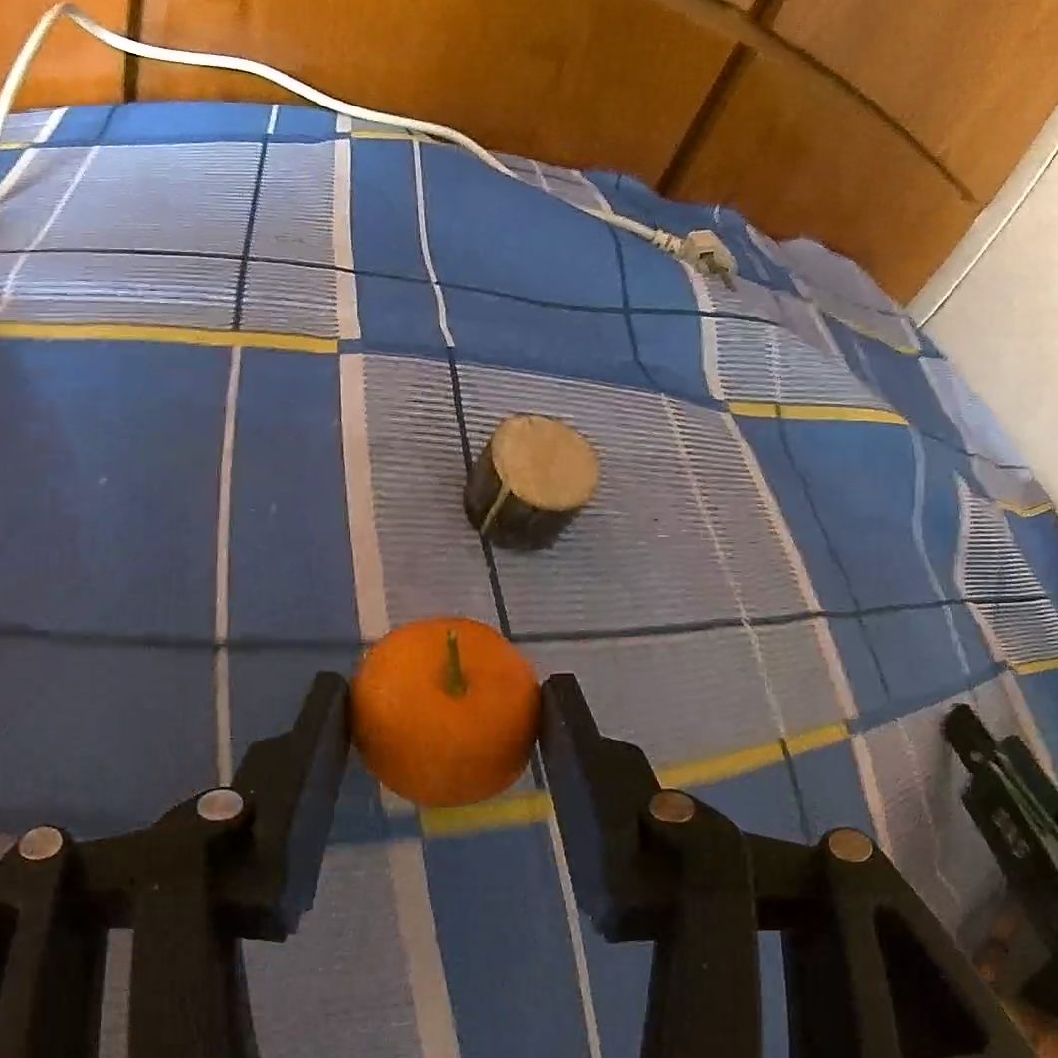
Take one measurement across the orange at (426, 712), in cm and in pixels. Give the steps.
Real span ≈ 3.5 cm
Opposite edges: (352, 712), (538, 712)
Span in the image = 538 - 352 = 186 px
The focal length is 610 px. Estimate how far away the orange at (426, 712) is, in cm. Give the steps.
Distance = focal length × real span / span in the image = 610 × 3.5 / 186 = 11.5 cm
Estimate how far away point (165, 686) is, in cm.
12.9
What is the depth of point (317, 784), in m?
0.09
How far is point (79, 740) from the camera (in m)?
0.12
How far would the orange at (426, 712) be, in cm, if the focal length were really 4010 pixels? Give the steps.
Distance = focal length × real span / span in the image = 4010 × 3.5 / 186 = 75.5 cm
